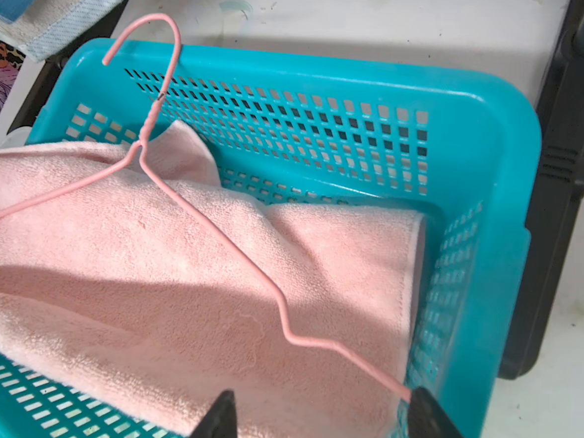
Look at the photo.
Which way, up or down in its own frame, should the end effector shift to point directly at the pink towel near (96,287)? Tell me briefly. It's down.
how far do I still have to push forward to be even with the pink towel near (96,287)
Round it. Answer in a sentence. Along the gripper's pointing direction, the pink towel near (96,287) lies ahead of the fingertips by 5 in.
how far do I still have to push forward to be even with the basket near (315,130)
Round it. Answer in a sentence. Along the gripper's pointing direction, the basket near (315,130) lies ahead of the fingertips by 6 in.
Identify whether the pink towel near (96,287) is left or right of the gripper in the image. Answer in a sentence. Relative to the gripper, the pink towel near (96,287) is on the left.
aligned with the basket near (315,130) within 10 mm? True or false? false
